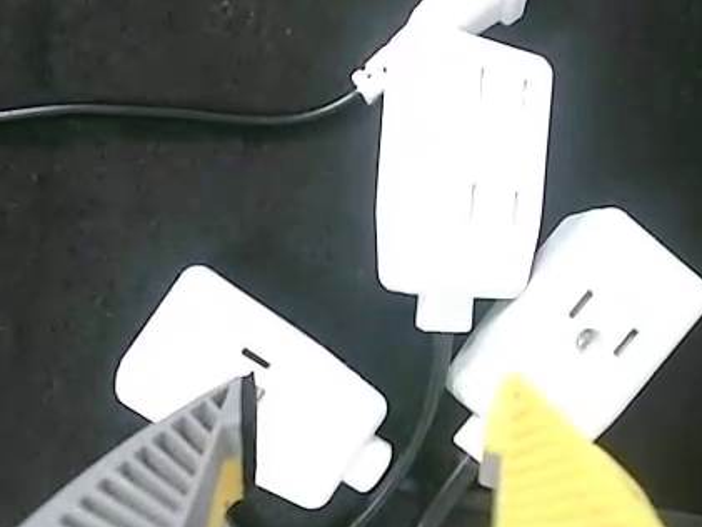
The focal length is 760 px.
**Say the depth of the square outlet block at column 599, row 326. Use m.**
0.152m

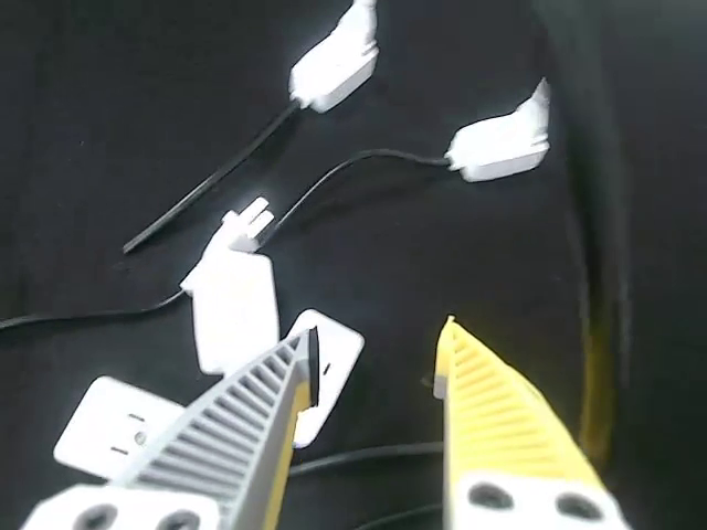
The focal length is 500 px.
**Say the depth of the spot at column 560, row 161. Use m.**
0.314m

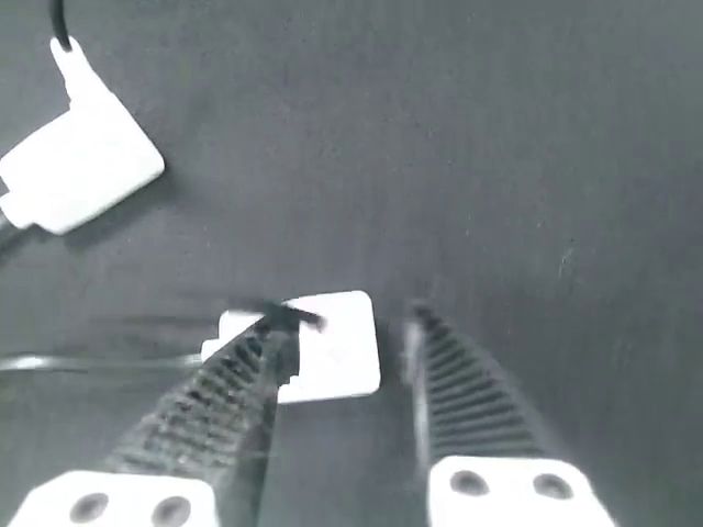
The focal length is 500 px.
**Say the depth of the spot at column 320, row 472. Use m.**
0.165m

